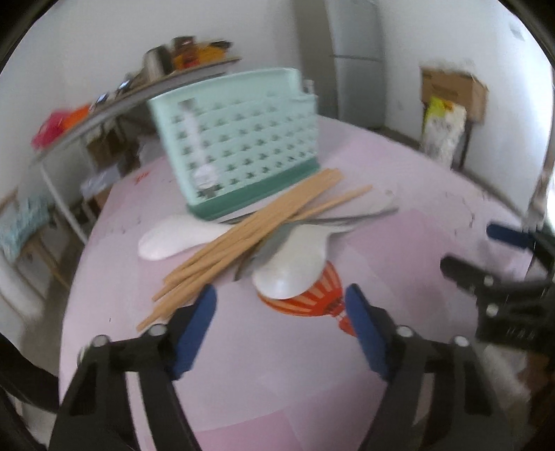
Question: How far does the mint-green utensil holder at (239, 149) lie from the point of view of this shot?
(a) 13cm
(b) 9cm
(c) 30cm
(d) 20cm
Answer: (d) 20cm

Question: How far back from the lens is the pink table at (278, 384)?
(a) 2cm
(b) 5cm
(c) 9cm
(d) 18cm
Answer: (c) 9cm

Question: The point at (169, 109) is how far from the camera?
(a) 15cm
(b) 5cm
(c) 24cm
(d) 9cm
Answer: (a) 15cm

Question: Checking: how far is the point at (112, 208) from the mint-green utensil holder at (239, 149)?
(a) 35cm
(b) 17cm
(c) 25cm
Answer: (c) 25cm

